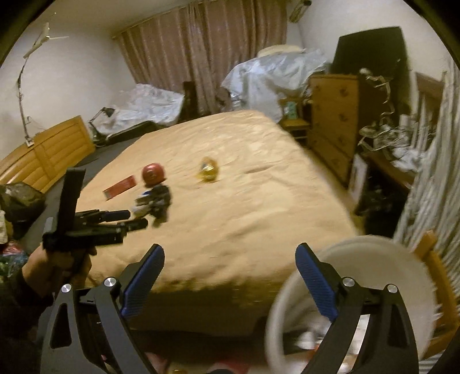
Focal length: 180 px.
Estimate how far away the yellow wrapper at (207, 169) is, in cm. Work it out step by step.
Actual size ≈ 5.3 cm
Opposite edges: (200, 167), (218, 172)
Size in pixels = √((218 − 200)² + (172 − 167)²) = 19 px
Distance = focal length × actual size ÷ size in pixels = 180 × 5.3 ÷ 19 = 50.2 cm
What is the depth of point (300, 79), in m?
1.53
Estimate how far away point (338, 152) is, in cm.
115.7
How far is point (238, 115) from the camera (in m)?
1.22
